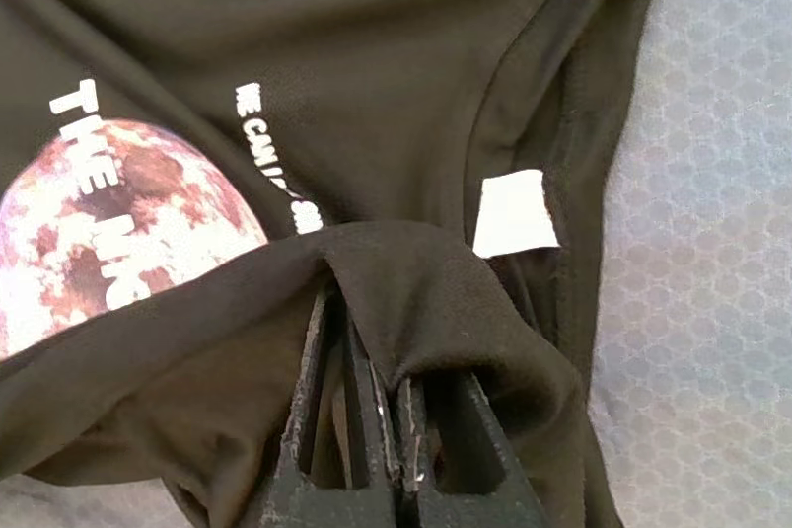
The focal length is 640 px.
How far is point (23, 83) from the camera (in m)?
0.26
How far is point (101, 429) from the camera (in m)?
0.22
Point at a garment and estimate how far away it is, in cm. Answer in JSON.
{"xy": [56, 150], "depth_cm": 25.7}
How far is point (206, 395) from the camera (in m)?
0.20
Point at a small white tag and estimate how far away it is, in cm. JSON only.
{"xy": [512, 219], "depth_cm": 20.3}
